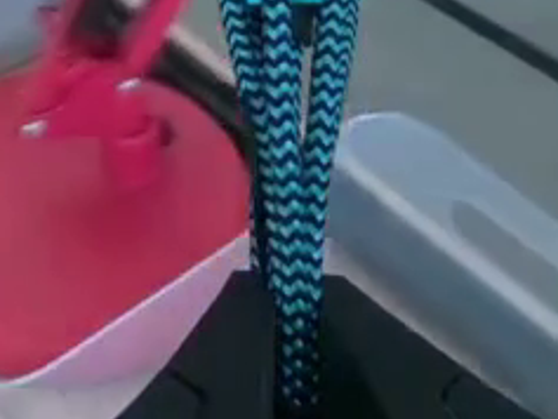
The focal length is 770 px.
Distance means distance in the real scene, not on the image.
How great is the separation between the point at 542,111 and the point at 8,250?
173.1cm

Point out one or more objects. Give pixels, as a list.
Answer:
- teal cable [288,31]

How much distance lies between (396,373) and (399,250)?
0.698ft

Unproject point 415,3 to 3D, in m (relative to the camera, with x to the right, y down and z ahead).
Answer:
(0.354, -0.541, 2.036)

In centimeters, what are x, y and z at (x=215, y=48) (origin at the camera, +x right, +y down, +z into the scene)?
(-3.1, -7.9, 37.2)

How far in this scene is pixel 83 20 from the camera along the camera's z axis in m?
0.241

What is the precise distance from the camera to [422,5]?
203.1 cm

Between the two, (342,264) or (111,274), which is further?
(342,264)

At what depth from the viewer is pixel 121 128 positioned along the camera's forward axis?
0.284 metres

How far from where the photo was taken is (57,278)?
27.6 cm

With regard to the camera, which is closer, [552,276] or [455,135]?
[552,276]

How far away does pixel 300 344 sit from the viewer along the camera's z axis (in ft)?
0.309

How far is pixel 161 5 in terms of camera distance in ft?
0.805

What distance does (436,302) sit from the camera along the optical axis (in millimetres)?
290

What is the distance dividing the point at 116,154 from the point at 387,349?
22.6cm

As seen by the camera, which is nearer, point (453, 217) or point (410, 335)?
point (410, 335)

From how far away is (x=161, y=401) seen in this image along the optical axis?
0.070 meters

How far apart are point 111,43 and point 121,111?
3.1 cm
